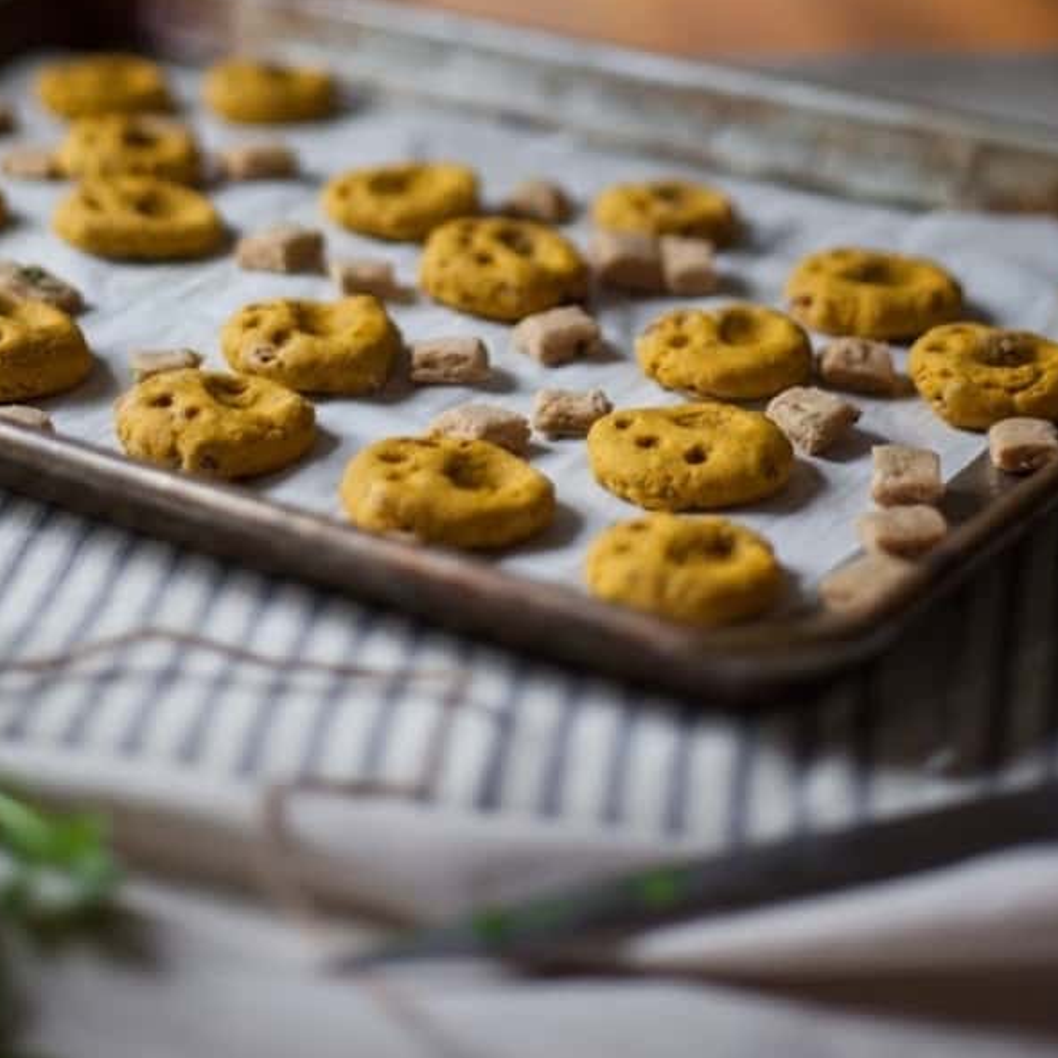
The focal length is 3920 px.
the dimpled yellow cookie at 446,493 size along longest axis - 0.05 meters.
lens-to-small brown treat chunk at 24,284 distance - 1.04 meters.
